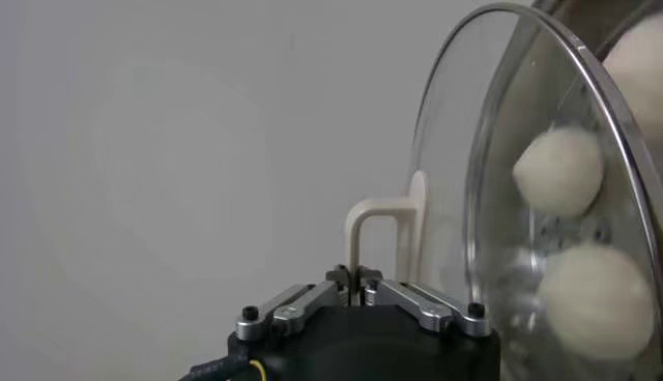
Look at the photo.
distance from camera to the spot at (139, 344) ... 613 millimetres
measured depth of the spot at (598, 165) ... 264 millimetres
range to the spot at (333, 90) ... 523 millimetres
